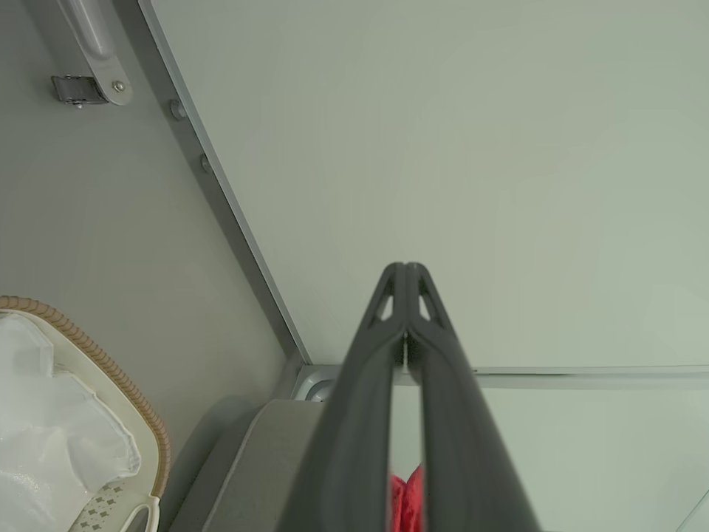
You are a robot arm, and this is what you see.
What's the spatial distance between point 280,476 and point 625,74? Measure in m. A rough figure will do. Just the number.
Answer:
0.77
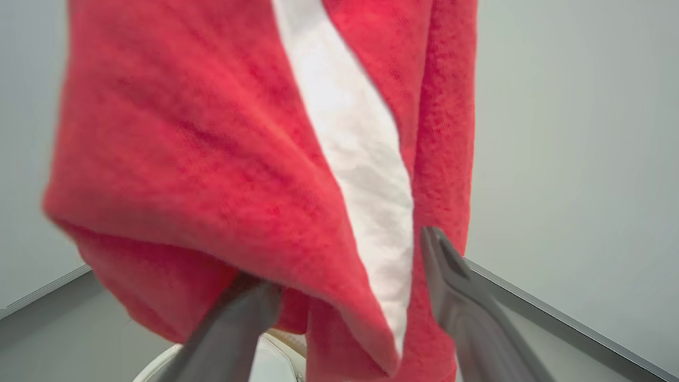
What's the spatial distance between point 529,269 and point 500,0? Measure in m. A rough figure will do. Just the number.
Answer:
0.44
